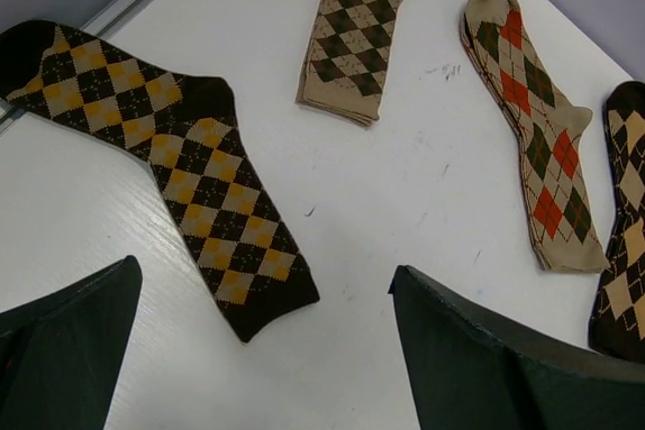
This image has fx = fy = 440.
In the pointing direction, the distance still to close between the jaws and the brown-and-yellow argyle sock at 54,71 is 22 centimetres.
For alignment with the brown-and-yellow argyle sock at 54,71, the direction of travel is left.
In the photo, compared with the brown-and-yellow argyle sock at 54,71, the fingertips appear lower.
